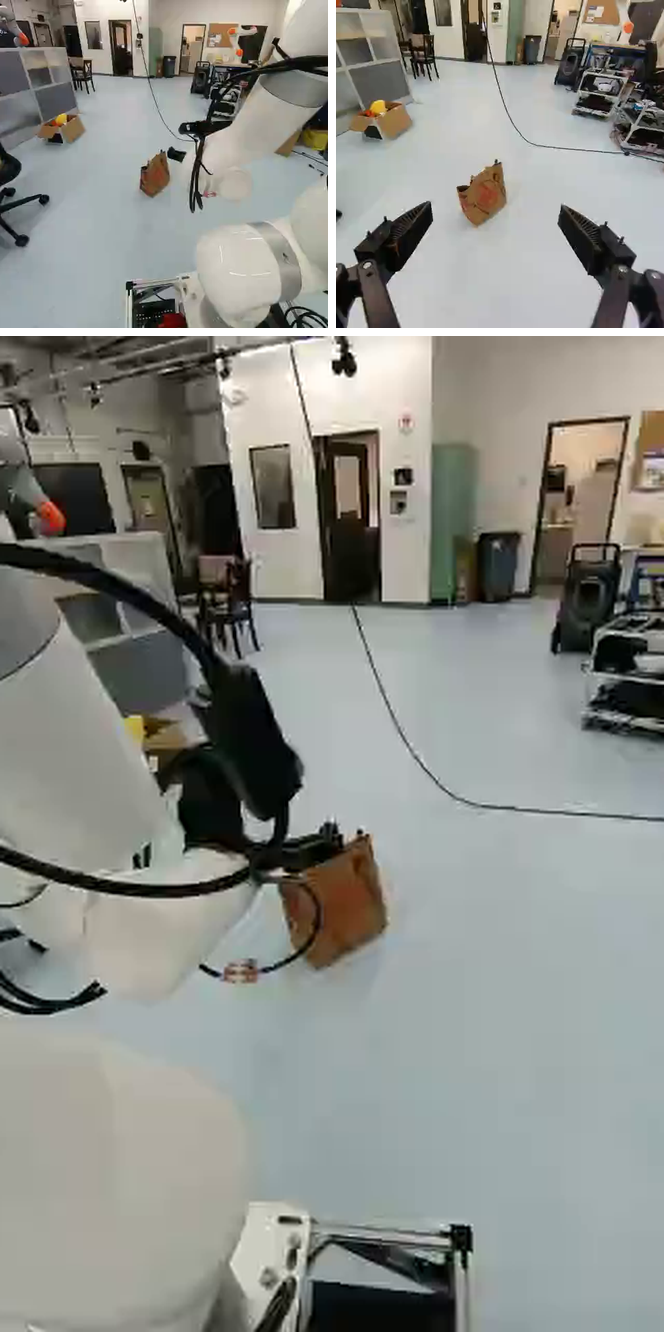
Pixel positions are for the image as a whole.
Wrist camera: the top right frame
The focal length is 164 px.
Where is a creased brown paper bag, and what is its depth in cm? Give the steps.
Location: (483, 197)
Endpoints: (461, 210), (503, 181)
Size in pixels = √((503 − 461)² + (210 − 181)²) = 51 px
True size ≈ 35.1 cm
Depth = focal length × true size / size in pixels = 164 × 35.1 / 51 = 112.9 cm
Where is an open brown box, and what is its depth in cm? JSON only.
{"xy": [394, 122], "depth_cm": 189.8}
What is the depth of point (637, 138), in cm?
181.0
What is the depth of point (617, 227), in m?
1.108
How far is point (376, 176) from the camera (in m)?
1.466
